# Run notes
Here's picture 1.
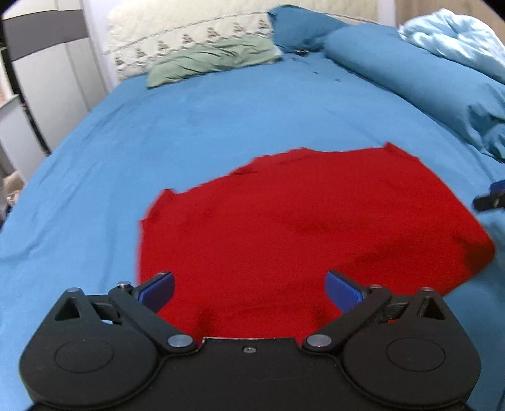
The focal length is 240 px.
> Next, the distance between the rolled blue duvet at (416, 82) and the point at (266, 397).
69.3 cm
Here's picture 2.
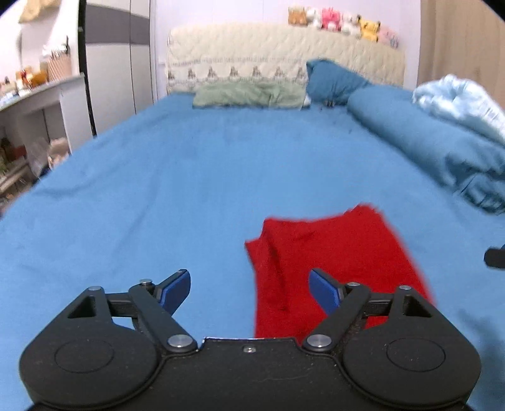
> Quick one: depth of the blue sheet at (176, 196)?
43.0 cm
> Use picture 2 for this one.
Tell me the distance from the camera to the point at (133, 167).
52.3 cm
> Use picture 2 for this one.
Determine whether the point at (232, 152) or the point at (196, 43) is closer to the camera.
the point at (232, 152)
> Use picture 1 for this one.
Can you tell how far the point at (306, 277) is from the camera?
22.7 cm
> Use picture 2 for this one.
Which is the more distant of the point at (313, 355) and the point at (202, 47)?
the point at (202, 47)
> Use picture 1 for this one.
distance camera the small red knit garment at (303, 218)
27.9 cm
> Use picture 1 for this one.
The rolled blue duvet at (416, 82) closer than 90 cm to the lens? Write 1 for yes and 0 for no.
1
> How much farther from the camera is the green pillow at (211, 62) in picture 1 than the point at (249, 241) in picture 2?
53.0 cm
